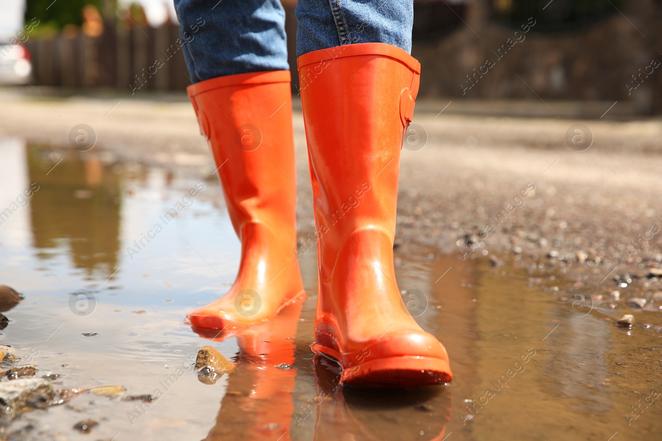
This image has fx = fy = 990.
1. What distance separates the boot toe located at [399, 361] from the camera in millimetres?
905 millimeters
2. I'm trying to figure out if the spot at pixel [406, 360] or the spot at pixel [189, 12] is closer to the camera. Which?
The spot at pixel [406, 360]
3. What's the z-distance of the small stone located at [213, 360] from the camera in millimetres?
951 millimeters
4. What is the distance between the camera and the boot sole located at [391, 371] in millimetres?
906 millimeters
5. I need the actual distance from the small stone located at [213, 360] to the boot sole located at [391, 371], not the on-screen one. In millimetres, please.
174 millimeters
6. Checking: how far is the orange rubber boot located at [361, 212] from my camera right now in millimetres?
997 millimeters
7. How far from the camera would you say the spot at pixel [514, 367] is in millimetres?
978 millimeters
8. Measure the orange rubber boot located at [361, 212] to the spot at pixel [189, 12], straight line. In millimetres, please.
338 millimeters
